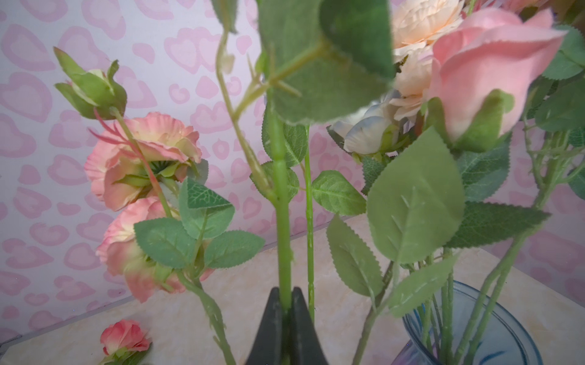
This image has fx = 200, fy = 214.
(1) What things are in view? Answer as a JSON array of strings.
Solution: ["artificial flowers", "green stems and leaves", "glass vase", "gripper", "heart-patterned backdrop", "light tabletop"]
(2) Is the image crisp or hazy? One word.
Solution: Hazy
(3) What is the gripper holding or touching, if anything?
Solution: The gripper appears to be holding a green flower stem.
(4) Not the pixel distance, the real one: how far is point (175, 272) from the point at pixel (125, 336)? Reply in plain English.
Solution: Estimated: 409 mm.
